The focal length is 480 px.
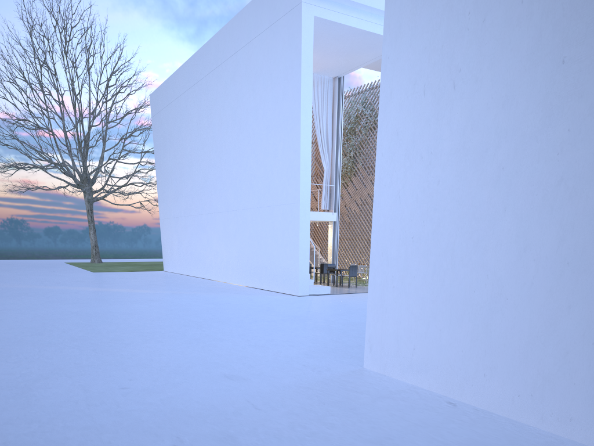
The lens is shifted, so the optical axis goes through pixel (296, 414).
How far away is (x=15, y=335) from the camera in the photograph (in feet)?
14.3

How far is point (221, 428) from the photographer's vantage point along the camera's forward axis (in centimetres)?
223

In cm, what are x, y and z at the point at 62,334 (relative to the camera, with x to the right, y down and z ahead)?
(-216, -74, 440)

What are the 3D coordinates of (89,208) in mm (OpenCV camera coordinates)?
(-7657, -7611, 17574)

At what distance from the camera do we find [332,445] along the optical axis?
2.06 metres

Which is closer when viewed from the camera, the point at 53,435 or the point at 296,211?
the point at 53,435

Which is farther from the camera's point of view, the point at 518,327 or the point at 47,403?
the point at 47,403

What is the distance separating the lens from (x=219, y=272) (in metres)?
10.3

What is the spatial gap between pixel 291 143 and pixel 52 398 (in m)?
6.17

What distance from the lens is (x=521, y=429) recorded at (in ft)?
7.42

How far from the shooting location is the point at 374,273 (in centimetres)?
309

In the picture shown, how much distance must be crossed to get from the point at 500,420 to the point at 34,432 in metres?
2.21

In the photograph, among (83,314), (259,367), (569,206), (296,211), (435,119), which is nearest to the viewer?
(569,206)

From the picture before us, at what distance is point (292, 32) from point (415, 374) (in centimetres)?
639

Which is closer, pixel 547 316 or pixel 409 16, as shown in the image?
pixel 547 316

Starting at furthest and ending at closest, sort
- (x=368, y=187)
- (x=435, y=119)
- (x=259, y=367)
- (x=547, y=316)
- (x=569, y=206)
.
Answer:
(x=368, y=187), (x=259, y=367), (x=435, y=119), (x=547, y=316), (x=569, y=206)

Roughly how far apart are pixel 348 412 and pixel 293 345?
1.73m

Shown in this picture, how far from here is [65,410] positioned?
2452 millimetres

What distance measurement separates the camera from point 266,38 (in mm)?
7274

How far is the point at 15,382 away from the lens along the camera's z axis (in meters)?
2.92

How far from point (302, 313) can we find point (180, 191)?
7599 mm

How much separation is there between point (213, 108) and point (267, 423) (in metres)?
9.30

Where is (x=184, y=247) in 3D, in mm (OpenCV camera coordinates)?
(-2817, -4197, 11977)
